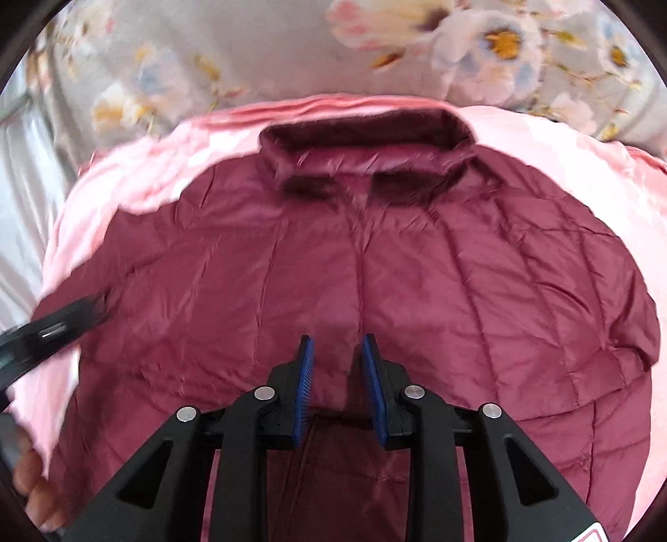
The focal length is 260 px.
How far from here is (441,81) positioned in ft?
0.959

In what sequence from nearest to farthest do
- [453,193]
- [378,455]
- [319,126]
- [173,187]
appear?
[378,455], [453,193], [319,126], [173,187]

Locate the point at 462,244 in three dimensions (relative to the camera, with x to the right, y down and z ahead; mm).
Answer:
(91, -25, 168)

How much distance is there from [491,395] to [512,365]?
22 mm

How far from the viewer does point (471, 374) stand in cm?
11.6

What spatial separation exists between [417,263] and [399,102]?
32.9cm

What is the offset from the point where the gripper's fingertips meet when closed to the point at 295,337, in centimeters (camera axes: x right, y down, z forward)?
(-2.5, -0.2, 2.1)

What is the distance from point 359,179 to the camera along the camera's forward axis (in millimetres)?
238

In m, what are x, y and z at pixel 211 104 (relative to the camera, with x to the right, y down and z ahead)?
(-0.233, -0.330, 0.359)

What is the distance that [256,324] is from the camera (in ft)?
0.532

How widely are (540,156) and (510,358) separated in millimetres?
307

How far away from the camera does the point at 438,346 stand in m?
0.129

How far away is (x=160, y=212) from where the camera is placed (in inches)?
10.56

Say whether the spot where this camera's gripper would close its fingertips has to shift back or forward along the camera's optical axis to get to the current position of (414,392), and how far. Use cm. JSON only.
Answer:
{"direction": "back", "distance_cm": 5.4}

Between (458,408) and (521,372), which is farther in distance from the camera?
(521,372)

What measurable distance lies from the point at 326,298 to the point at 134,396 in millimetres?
160

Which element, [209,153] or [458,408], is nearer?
[458,408]

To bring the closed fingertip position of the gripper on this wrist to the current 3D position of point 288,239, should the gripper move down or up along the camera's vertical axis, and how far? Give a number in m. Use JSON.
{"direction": "up", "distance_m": 0.070}

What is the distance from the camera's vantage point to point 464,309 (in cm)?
14.0

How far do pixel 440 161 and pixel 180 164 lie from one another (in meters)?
0.404

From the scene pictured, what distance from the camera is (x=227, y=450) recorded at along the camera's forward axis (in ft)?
0.171

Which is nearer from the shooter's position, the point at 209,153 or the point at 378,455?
the point at 378,455

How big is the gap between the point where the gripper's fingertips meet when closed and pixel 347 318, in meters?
0.027

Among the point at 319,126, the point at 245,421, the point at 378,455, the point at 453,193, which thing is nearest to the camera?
the point at 245,421

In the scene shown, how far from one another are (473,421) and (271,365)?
0.369 ft

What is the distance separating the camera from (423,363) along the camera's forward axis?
12.5 centimetres

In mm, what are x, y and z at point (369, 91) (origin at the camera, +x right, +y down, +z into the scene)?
(56, -306, 336)
